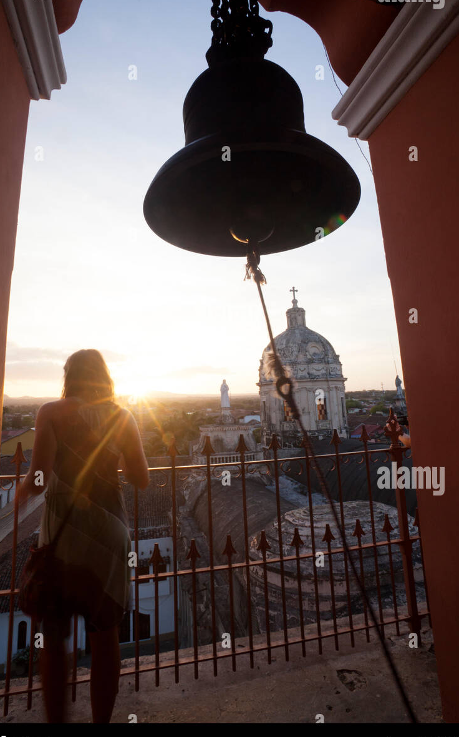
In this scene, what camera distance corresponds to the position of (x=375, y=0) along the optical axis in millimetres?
1730

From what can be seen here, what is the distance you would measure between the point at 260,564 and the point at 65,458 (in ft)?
6.04

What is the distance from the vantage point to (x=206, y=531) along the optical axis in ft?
57.7

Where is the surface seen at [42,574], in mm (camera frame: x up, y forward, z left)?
(-853, 1700, 780)

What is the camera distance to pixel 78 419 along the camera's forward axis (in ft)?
6.16

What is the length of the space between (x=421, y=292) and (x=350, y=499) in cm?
1556

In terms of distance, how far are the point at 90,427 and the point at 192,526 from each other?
1863 centimetres

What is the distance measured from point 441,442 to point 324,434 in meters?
27.6

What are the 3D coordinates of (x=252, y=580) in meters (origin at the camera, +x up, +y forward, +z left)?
(-4.40, 8.56, -0.47)

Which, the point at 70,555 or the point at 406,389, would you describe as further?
the point at 406,389

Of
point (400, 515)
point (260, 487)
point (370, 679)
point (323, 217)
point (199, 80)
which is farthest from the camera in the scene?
point (260, 487)

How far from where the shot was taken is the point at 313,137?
1.38 metres

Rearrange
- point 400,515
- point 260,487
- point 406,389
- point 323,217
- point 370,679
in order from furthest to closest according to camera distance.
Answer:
point 260,487, point 400,515, point 370,679, point 406,389, point 323,217

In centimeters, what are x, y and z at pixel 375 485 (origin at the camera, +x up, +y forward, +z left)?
(-469, 1634, -588)

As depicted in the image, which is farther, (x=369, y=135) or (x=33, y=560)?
(x=369, y=135)

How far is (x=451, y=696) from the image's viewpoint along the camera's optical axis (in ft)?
6.36

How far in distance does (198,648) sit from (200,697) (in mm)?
482

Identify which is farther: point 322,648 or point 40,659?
point 322,648

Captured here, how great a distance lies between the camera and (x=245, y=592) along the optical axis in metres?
11.2

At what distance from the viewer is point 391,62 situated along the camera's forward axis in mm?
1855

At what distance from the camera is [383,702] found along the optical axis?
246cm

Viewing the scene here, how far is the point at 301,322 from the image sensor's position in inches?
1326

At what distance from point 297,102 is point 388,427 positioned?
2540 millimetres
